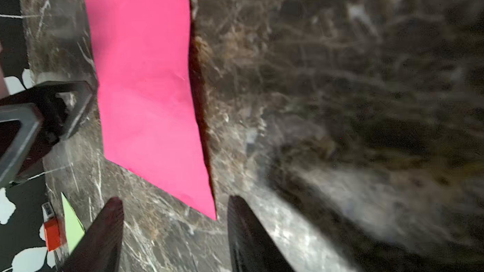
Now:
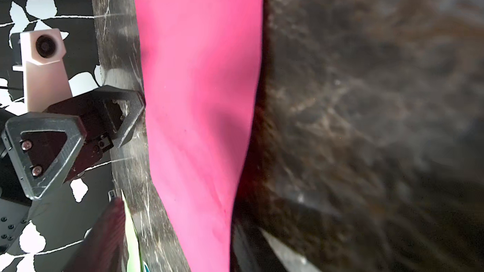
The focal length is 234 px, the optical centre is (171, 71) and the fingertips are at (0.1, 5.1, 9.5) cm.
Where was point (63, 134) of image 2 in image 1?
[16, 123]
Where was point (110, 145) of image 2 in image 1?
[56, 139]
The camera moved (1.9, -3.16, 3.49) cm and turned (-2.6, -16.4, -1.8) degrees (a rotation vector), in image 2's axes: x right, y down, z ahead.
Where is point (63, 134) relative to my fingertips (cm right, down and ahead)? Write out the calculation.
Match in image 1: (16, 123)
Lens distortion: small
With the camera's turn undone = (16, 123) rotated by (2.6, 16.4, 1.8) degrees = (99, 103)
Parallax in x = 99 - 63 = 36 px
Pixels from centre = 99 - 171 = -72 px
Depth = (focal length * move right - pixels from centre * move ahead) / parallax = (234 * 1.9 - (-72) * 3.49) / 36 = (444.6 - (-251.28)) / 36 = 695.88 / 36 = 19.3 cm
Right of the camera ≈ -8.9 cm
Down from the camera ≈ 4.8 cm
Offset = (right, down, depth) - fingertips = (-8.9, 4.8, 19.3) - (0.1, 5.1, 9.5) = (-9.0, -0.3, 9.8) cm
If I closed now, would that point be between the fingertips? no
